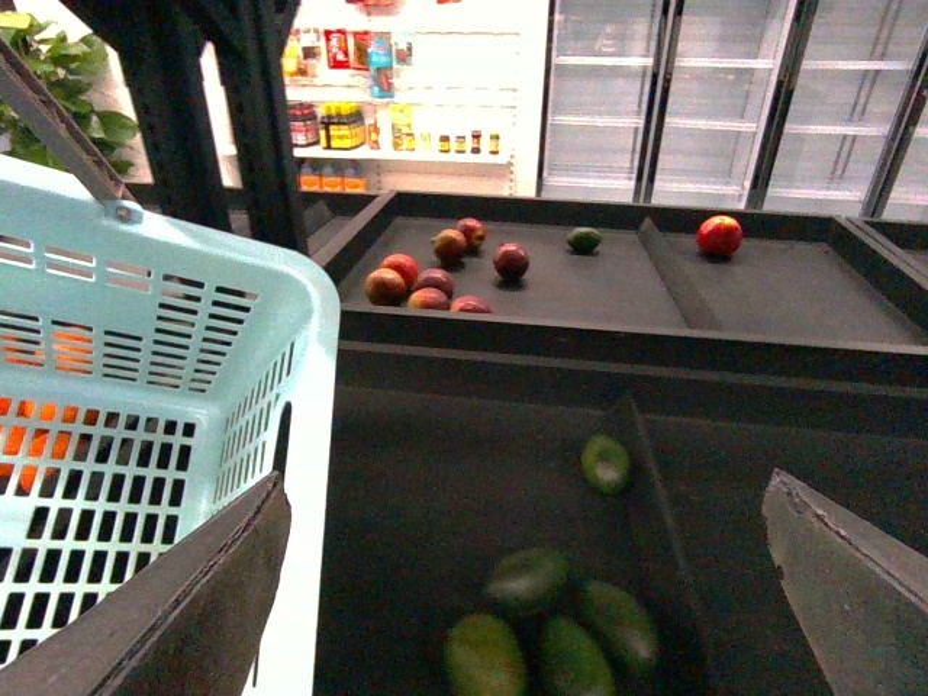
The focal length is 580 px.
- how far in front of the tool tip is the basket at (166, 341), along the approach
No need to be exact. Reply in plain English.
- The along-axis distance from the fingertips to the basket at (166, 341) works out to 27 cm.
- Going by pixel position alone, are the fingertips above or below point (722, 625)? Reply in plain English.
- The fingertips appear above point (722, 625) in the picture.
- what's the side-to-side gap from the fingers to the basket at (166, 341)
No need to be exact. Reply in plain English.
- Centering the tool tip on the basket at (166, 341) calls for a sideways translation of 22 cm to the left.
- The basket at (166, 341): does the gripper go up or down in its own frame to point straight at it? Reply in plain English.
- To aim directly at the basket at (166, 341), the end effector must shift, in its own frame, down.
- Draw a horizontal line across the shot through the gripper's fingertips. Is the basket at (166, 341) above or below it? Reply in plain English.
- The basket at (166, 341) appears above the gripper's fingertips in the shot.
